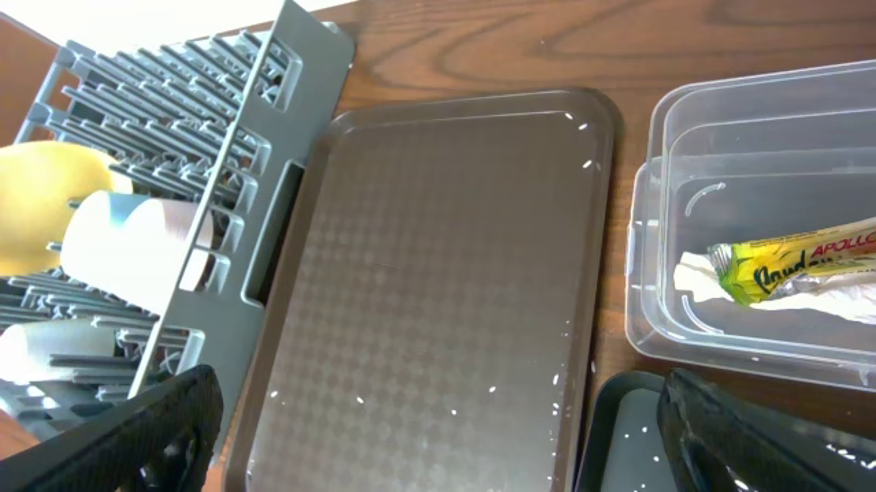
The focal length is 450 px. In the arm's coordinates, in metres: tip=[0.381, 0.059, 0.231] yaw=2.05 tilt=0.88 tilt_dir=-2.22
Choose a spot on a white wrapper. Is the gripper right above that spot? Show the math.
White wrapper: at (808, 297)
Going straight down, the gripper lands at: (595, 403)
Gap right in the image ≈ 0.119 m
Gap up in the image ≈ 0.055 m
Image right, in the arm's axes = (cos(yaw), sin(yaw)) = (cos(2.05), sin(2.05)) = (-0.461, 0.887)
Image up, in the arm's axes = (-sin(yaw), cos(yaw)) = (-0.887, -0.461)
Move = gap right × image right + gap up × image up = 0.119 × (-0.461, 0.887) + 0.055 × (-0.887, -0.461) = (-0.104, 0.080) m
Goal = tip + move = (0.381, 0.059) + (-0.104, 0.080) = (0.277, 0.139) m
Distance to move = √((-0.104)² + 0.080²) = 0.131 m
Lined up (within 0.02 m)? 0.131 ≥ 0.02, so no
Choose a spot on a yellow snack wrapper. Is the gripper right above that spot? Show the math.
Yellow snack wrapper: at (802, 257)
Going straight down, the gripper lands at: (595, 403)
Gap right in the image ≈ 0.119 m
Gap up in the image ≈ 0.075 m
Image right, in the arm's axes = (cos(yaw), sin(yaw)) = (cos(2.05), sin(2.05)) = (-0.461, 0.887)
Image up, in the arm's axes = (-sin(yaw), cos(yaw)) = (-0.887, -0.461)
Move = gap right × image right + gap up × image up = 0.119 × (-0.461, 0.887) + 0.075 × (-0.887, -0.461) = (-0.121, 0.071) m
Goal = tip + move = (0.381, 0.059) + (-0.121, 0.071) = (0.260, 0.130) m
Distance to move = √((-0.121)² + 0.071²) = 0.140 m
Lined up (within 0.02 m)? 0.140 ≥ 0.02, so no
